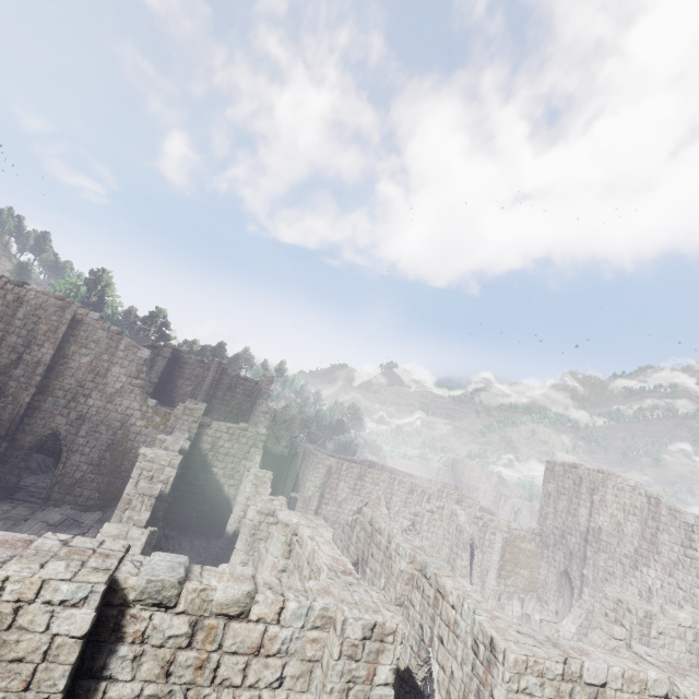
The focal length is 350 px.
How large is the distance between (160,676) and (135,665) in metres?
0.40

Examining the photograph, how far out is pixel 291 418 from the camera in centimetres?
4778

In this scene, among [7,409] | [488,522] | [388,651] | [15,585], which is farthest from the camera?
[488,522]

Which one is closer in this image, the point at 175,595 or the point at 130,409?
the point at 175,595

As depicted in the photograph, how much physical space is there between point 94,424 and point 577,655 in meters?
25.5

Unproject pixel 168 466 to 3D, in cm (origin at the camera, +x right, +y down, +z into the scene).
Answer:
(-730, 474, 1411)

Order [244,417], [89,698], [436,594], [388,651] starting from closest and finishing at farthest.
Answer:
[89,698] → [388,651] → [436,594] → [244,417]

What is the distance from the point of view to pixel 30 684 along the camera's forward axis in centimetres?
453

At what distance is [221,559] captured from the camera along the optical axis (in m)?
18.6

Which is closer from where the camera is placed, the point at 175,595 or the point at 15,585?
the point at 15,585

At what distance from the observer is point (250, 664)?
572cm

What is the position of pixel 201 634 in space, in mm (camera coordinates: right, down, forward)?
(-2345, 4509, 5539)

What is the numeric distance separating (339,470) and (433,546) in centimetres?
922

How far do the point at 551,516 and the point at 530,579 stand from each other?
17.5ft

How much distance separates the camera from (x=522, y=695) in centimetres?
688

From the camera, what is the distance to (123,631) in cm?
521

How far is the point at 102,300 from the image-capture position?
189 ft

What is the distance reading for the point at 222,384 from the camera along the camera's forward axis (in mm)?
33562

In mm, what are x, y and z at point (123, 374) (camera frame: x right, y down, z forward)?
(-14721, 1604, 22812)

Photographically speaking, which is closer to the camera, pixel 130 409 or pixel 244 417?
pixel 130 409

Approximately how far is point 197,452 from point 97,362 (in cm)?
858

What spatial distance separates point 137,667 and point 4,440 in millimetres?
22289

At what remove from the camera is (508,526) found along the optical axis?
28844 millimetres
